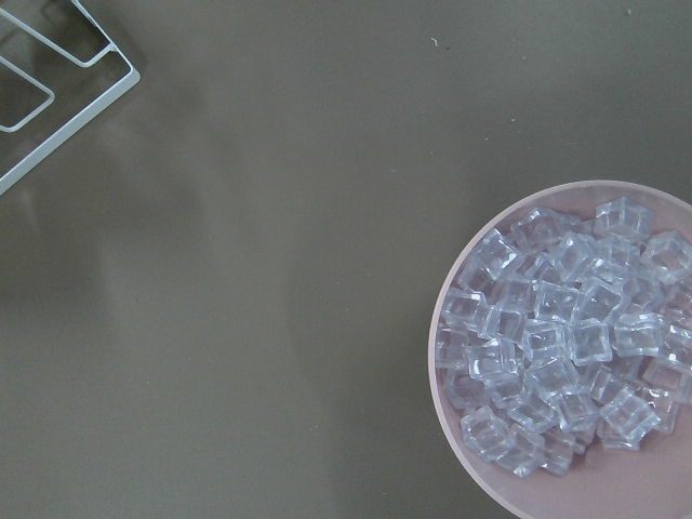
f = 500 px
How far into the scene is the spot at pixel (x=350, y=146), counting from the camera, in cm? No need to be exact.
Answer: 38 centimeters
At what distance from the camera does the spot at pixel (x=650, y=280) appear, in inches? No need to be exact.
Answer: 12 inches
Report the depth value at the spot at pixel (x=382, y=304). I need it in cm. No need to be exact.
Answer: 37 centimeters
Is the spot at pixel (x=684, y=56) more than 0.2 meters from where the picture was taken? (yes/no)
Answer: yes
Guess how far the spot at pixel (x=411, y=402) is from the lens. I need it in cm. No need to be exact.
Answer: 37 centimeters
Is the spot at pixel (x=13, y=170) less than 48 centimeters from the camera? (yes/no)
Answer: yes
